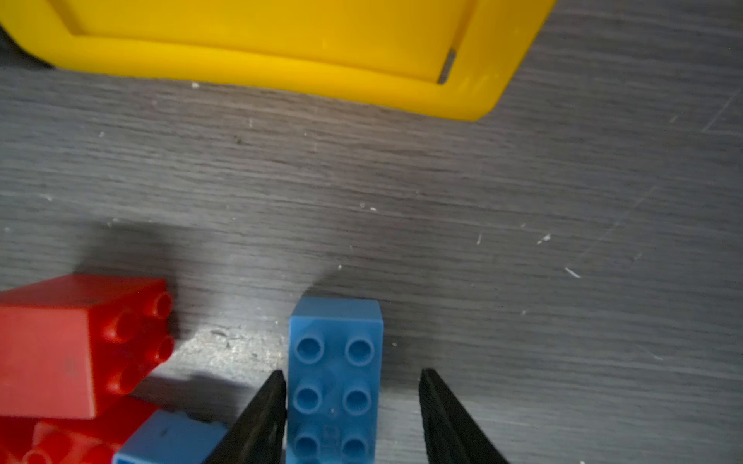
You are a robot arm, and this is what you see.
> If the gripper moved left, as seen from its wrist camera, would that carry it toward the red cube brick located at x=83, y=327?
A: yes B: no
A: yes
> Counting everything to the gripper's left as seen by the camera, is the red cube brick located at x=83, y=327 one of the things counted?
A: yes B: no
A: yes
